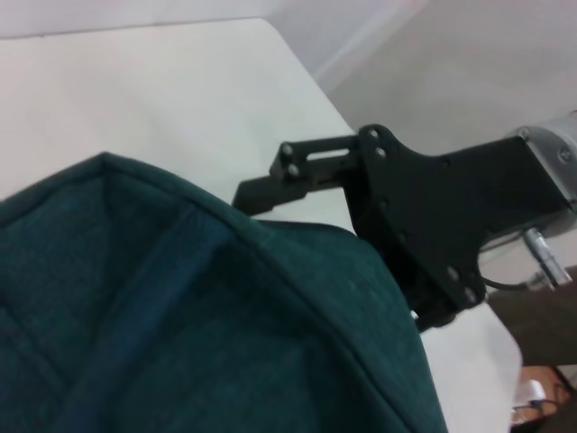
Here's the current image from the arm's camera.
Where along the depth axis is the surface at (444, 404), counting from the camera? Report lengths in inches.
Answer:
Close to 22.8 in.
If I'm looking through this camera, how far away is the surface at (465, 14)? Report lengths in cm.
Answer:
About 137.5 cm from the camera.
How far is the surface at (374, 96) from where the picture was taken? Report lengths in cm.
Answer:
Approximately 154.2 cm.
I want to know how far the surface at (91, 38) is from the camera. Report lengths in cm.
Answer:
About 49.5 cm.
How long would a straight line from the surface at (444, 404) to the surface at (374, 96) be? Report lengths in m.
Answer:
Roughly 1.105 m in a straight line.
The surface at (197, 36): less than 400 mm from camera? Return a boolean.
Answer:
False
